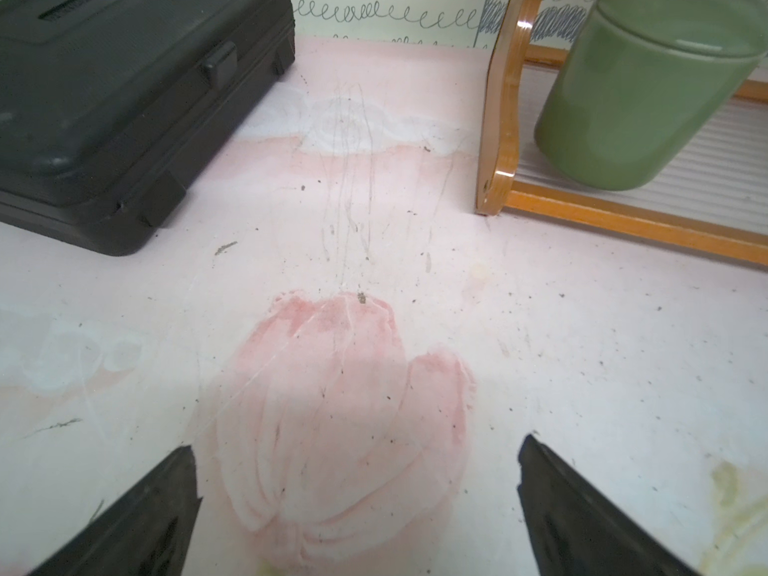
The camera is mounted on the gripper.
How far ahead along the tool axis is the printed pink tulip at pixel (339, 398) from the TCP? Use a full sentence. Along where the gripper points, the separation between its tips and the printed pink tulip at pixel (339, 398) is 4.7 centimetres.
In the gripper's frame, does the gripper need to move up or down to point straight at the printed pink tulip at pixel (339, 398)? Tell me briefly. You'd move down.
